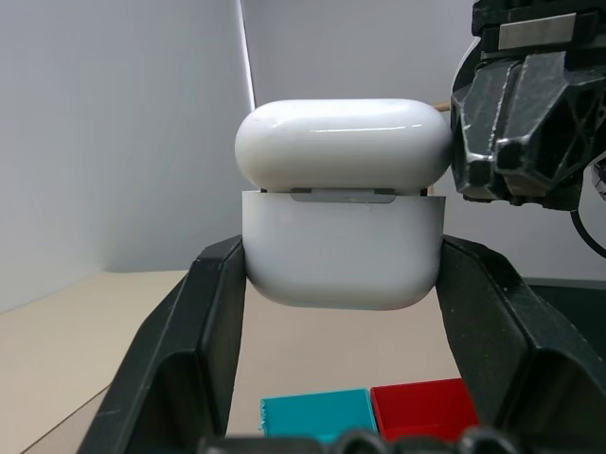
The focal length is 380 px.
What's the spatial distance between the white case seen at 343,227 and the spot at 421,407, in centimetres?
Around 21.8 cm.
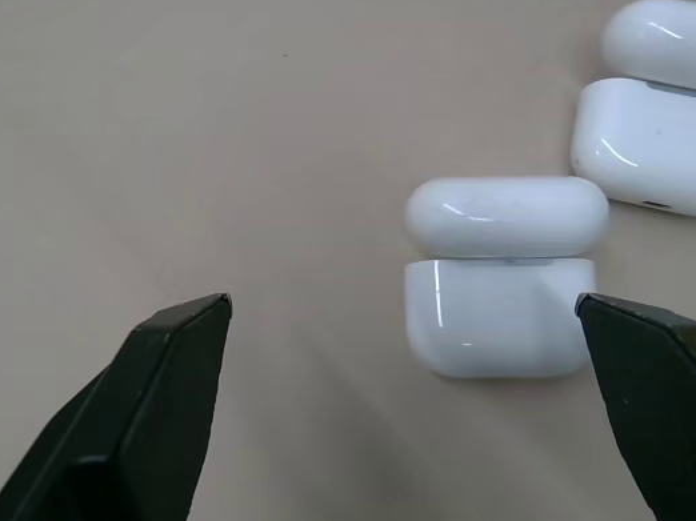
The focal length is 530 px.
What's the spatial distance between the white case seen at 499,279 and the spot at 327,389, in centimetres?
Around 5.3 cm.
